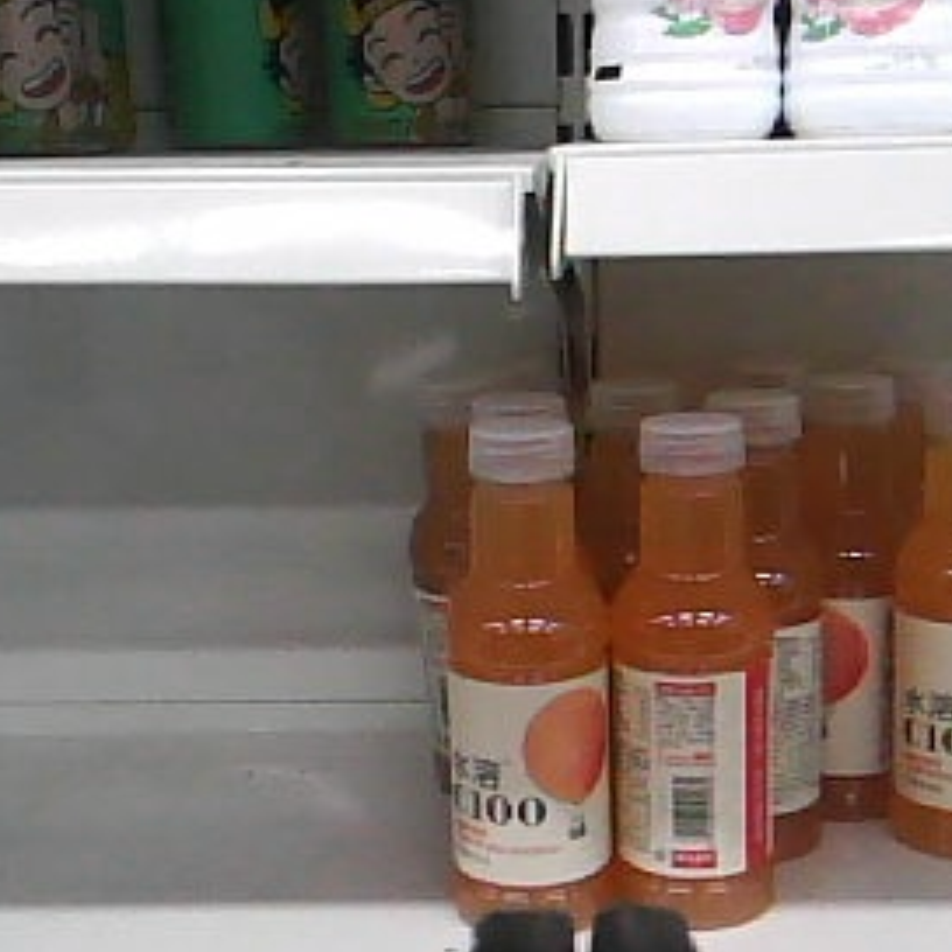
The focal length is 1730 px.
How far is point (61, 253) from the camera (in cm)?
48.7
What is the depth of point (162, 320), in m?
0.85
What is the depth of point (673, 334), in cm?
84.6
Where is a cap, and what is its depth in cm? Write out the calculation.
Location: (680, 446)
Opposite edges: (642, 444), (743, 444)
Span in the image = 743 - 642 = 101 px
Physical span ≈ 3.8 cm
Distance from the camera = focal length * physical span / span in the image = 1730 * 3.8 / 101 = 65.1 cm
